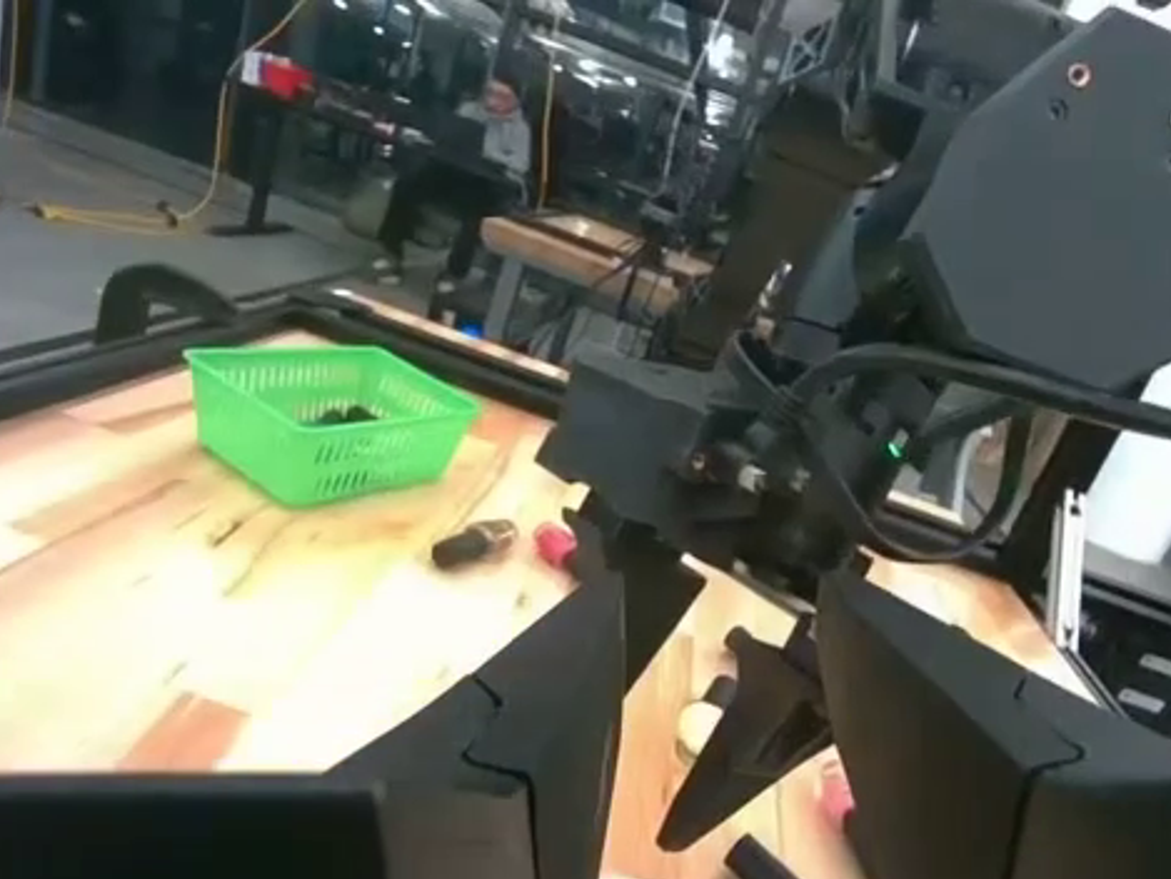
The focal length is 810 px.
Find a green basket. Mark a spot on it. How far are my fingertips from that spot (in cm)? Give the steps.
Where the fingertips would meet: pixel (732, 598), depth ≈ 11.0 cm
Green basket: pixel (333, 463), depth ≈ 46.3 cm
Ahead = object depth − fingertip depth = 46.3 − 11.0 = 35.3 cm
Right of the fingertips ≈ -19.6 cm
Down from the fingertips ≈ -1.6 cm
Total distance = √(ahead² + right² + down²) = √(35.3² + (-19.6)² + (-1.6)²) = 40.4 cm
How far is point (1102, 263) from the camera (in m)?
0.170
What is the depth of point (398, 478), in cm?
52.0
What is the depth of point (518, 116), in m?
3.710
